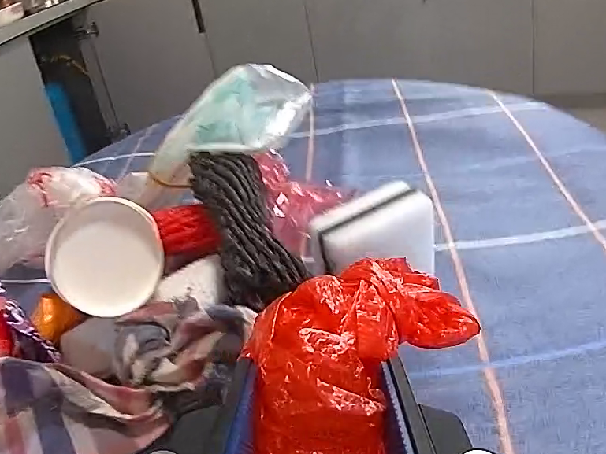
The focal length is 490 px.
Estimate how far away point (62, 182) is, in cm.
30.9
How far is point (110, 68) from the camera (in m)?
1.703
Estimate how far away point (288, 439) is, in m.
0.114
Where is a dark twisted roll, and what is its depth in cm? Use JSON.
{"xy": [250, 232], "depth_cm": 24.3}
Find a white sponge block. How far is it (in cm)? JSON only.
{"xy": [380, 228], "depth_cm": 22.0}
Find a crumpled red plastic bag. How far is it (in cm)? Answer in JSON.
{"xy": [340, 366], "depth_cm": 11.5}
